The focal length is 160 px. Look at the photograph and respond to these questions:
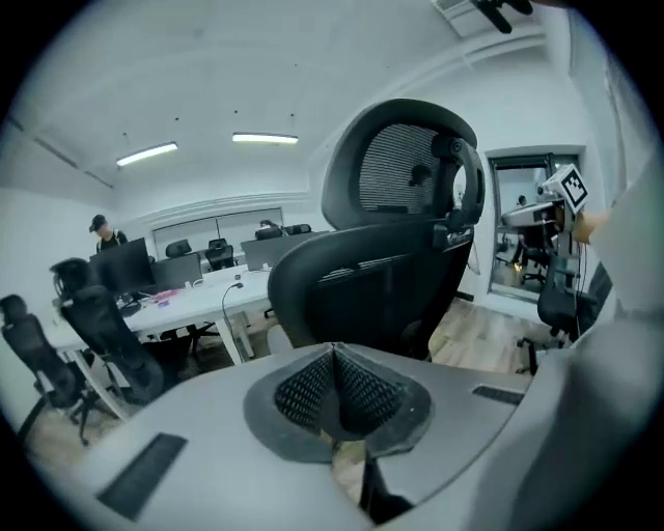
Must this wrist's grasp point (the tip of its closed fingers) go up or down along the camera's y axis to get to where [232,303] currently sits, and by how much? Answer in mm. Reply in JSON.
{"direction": "down", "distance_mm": 121}

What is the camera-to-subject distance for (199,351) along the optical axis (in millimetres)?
1360

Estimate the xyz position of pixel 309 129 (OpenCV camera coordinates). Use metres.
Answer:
(-0.451, -3.100, 2.834)

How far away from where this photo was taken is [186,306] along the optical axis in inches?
25.75

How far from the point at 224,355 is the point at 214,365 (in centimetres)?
16.5

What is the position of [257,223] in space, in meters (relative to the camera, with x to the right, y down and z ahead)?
(-1.984, -1.205, 4.022)

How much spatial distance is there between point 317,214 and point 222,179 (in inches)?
105.55

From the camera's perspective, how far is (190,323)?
23.25 inches

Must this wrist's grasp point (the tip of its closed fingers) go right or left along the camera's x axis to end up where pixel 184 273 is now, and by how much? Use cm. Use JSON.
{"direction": "left", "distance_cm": 113.9}

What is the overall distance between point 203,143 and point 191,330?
377.2cm

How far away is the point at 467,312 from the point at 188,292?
2602 mm

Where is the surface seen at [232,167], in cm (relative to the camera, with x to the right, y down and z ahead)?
(-231.1, -238.4, 302.5)

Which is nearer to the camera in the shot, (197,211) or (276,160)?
(197,211)

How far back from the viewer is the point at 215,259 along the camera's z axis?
8.215 ft

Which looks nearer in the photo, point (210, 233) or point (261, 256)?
point (261, 256)

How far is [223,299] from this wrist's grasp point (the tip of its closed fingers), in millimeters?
827

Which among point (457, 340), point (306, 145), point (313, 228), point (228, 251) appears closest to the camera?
point (457, 340)

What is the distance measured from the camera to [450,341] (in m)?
1.059

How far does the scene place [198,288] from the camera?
0.935 meters

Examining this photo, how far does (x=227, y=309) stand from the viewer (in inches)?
26.26

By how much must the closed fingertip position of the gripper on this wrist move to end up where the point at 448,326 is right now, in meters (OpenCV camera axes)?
(1.140, 0.519, 1.143)

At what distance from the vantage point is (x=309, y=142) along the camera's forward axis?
3.331 meters

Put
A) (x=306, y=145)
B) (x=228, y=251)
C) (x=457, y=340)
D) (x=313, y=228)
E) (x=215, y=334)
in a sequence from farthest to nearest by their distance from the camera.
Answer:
1. (x=313, y=228)
2. (x=306, y=145)
3. (x=228, y=251)
4. (x=215, y=334)
5. (x=457, y=340)

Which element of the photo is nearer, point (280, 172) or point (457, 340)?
point (457, 340)

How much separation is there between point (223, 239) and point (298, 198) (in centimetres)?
226.7

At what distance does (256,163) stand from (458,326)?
15.905 ft

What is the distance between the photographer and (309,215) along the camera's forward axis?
4.515 metres
